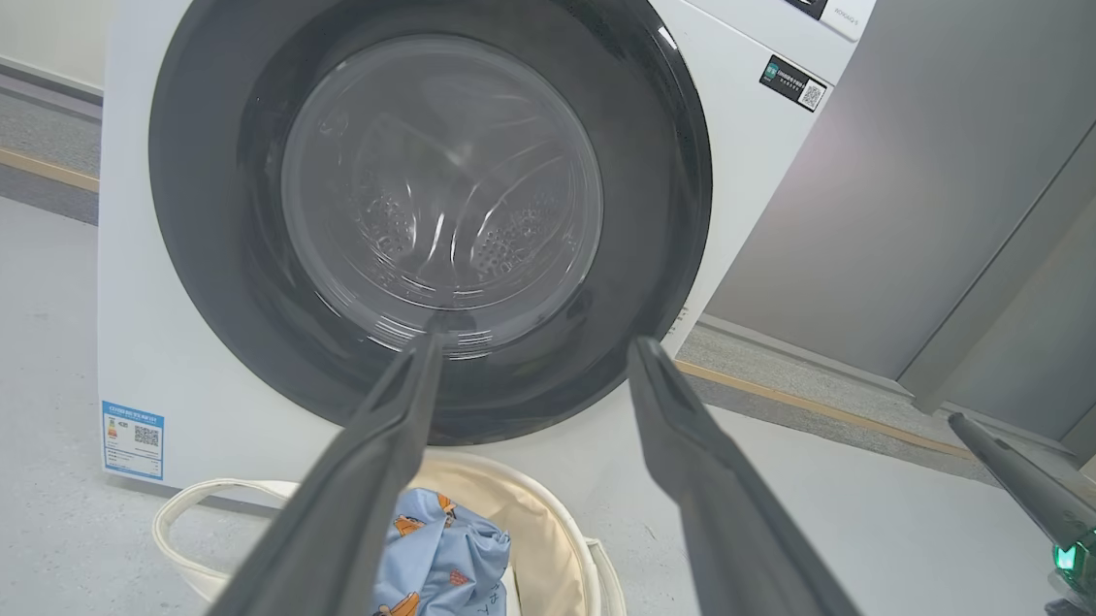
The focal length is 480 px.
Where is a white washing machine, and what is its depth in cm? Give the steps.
Pixel: (470, 142)
Endpoints: (100, 234), (747, 234)
Apparent size = 747 - 100 = 647 px
True size ≈ 62.2 cm
Distance = focal length * true size / apparent size = 480 * 62.2 / 647 = 46.1 cm
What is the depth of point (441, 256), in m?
0.502
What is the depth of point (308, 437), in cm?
55.8
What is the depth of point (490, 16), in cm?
37.1
